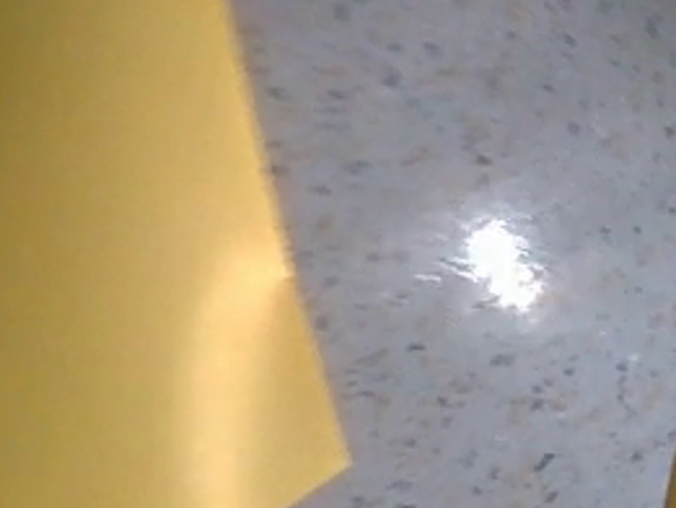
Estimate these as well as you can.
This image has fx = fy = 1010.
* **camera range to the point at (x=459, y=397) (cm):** 22.1
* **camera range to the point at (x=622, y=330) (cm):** 23.3
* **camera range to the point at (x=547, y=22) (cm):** 20.4
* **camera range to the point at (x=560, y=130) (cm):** 21.2
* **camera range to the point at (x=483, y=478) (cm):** 22.9
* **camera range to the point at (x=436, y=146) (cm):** 20.2
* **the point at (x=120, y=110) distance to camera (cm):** 17.6
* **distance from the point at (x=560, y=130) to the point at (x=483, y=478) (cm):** 7.8
